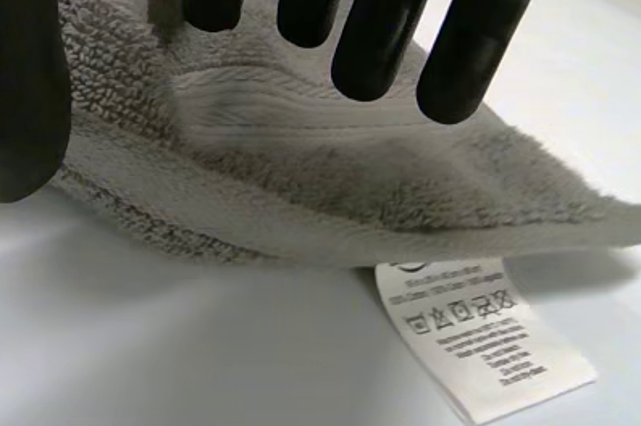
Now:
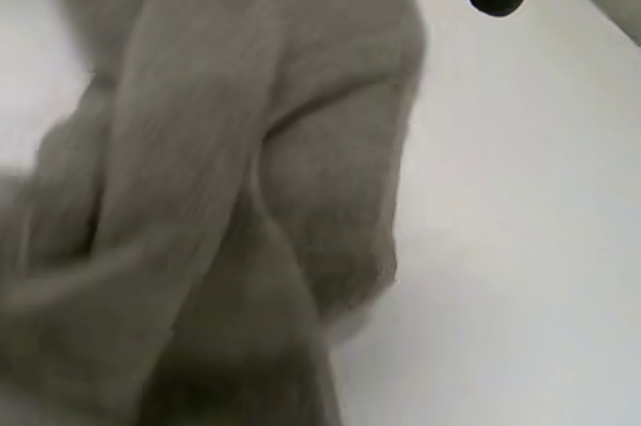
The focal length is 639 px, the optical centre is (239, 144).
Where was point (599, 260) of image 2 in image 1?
out of view
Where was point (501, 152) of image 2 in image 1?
[610, 105]
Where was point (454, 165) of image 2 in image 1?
[581, 130]
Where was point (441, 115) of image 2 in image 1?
[533, 80]
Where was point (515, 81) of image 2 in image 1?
[569, 31]
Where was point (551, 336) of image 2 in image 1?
out of view
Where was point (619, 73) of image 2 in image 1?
[634, 7]
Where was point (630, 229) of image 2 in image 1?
out of view
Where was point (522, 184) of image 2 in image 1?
out of view
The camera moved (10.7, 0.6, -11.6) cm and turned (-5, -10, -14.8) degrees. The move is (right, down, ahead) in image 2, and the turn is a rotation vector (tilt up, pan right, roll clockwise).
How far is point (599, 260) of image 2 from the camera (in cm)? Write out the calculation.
Same point in image 1: out of view, so can't triangulate
Depth ≈ 41.4 cm
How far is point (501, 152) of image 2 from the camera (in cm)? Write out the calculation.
Same point in image 1: (610, 105)
Lens distortion: small
With the camera's turn undone = (610, 105) rotated by (5, 10, 14.8) degrees = (783, 165)
Shift in x = 783 - 501 = 282 px
Pixels from centre = 783 - 239 = 544 px
Depth = (focal length · move right - pixels from centre · move ahead) / shift = (639 · 10.7 - 544 · (-11.6)) / 282 = (6837.3 - (-6310.4)) / 282 = 13147.7 / 282 = 46.6 cm
